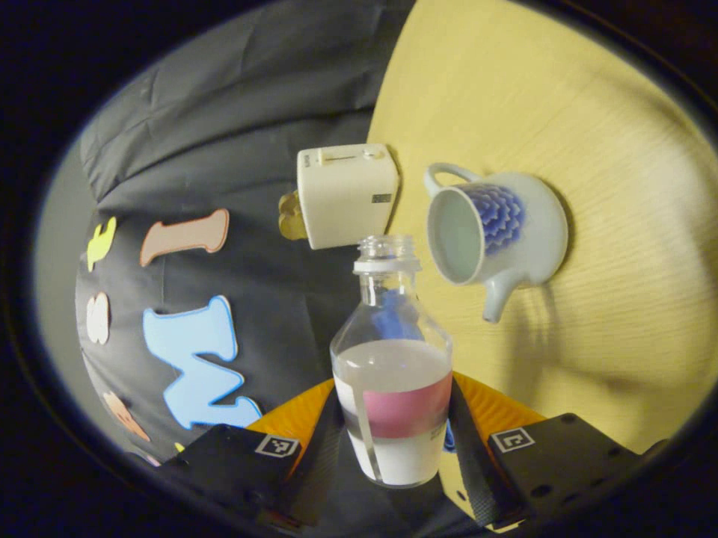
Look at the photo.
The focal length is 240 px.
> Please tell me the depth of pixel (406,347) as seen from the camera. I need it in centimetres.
9.5 cm.
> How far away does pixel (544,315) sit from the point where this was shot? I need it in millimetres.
137 mm.
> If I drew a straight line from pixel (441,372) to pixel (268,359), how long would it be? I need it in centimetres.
47.0 cm.
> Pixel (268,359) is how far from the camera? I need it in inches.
18.2 in.
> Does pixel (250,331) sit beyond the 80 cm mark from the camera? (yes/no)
No.
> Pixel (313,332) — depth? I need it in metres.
0.497 m.
